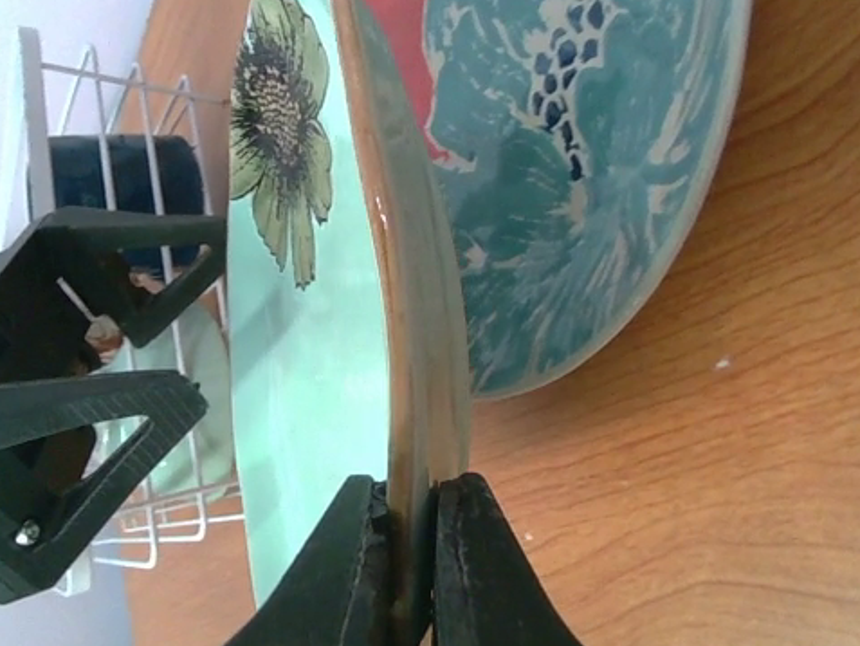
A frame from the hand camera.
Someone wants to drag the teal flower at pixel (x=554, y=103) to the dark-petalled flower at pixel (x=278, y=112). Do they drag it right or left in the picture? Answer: left
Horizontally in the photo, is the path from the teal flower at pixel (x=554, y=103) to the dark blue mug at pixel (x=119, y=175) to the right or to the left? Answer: left
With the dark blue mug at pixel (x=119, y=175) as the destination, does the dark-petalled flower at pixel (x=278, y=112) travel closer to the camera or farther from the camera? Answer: farther
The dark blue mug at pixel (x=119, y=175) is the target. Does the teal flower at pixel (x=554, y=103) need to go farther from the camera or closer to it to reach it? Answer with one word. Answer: farther
